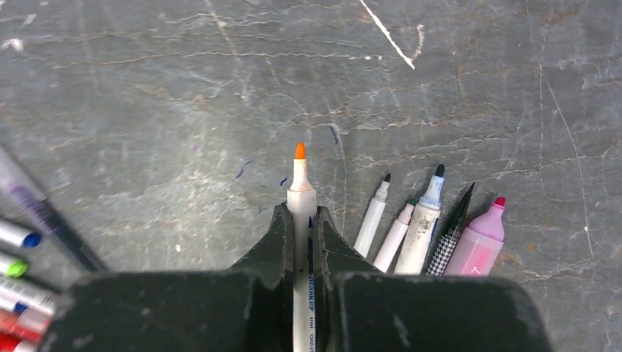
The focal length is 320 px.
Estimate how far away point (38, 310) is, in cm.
21.0
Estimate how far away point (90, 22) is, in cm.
18.9
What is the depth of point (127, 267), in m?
0.211
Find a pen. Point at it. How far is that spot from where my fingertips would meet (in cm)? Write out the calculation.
Where the fingertips would meet: at (306, 212), depth ~ 15.0 cm
Pen: at (18, 186), depth ~ 20.5 cm
Ahead = object depth - fingertip depth = 20.5 - 15.0 = 5.5 cm
Right of the fingertips ~ -18.8 cm
Down from the fingertips ~ -1.1 cm
Total distance = sqrt(ahead**2 + right**2 + down**2) = sqrt(5.5**2 + (-18.8)**2 + (-1.1)**2) = 19.6 cm
